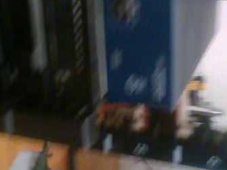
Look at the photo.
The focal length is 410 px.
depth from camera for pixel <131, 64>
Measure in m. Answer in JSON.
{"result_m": 0.217}

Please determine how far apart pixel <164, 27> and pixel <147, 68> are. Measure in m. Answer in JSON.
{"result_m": 0.023}

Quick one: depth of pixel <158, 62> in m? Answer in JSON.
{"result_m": 0.209}

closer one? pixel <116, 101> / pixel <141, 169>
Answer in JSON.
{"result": "pixel <116, 101>"}

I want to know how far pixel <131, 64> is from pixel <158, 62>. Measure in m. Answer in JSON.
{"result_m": 0.016}

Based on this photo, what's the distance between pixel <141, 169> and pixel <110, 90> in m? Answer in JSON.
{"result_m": 1.262}

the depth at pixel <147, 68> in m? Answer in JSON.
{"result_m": 0.213}

